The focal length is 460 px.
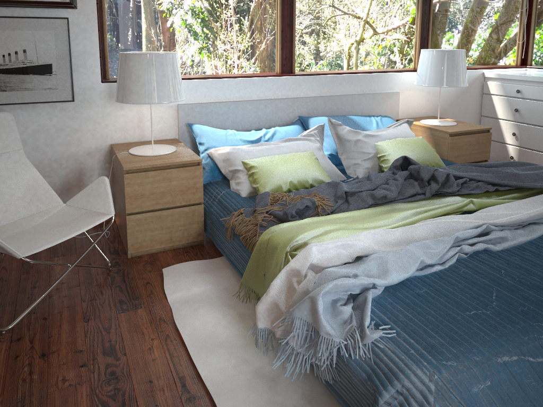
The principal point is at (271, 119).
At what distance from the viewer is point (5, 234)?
2181 millimetres

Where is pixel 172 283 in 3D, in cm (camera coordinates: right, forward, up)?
(-48, 223, -79)

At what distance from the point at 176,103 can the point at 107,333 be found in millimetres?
1587

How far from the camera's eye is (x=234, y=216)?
2309 mm

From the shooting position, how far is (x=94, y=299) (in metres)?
2.12

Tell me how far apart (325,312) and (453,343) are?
1.25 ft

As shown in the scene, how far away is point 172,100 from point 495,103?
3.04m

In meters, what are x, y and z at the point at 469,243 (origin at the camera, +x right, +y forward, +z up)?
(0.82, 1.92, -0.51)

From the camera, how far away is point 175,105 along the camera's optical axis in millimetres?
3123

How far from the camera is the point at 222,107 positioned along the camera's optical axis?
10.6ft

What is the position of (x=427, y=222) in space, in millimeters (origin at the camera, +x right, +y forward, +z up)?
(675, 2007, -448)

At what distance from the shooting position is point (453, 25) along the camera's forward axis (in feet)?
13.9

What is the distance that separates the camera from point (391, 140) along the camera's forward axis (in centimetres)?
309

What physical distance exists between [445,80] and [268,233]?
2143mm

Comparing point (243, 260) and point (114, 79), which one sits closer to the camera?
point (243, 260)

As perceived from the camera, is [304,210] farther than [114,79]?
No

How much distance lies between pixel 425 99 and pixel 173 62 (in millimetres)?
2380

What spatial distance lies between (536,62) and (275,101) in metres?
2.88

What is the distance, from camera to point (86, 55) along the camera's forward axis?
2.84 meters

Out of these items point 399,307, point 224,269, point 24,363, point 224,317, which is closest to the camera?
point 399,307

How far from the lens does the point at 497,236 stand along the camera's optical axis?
6.44 feet

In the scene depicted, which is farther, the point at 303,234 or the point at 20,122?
the point at 20,122

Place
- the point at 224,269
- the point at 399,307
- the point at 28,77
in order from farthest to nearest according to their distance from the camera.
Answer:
the point at 28,77, the point at 224,269, the point at 399,307
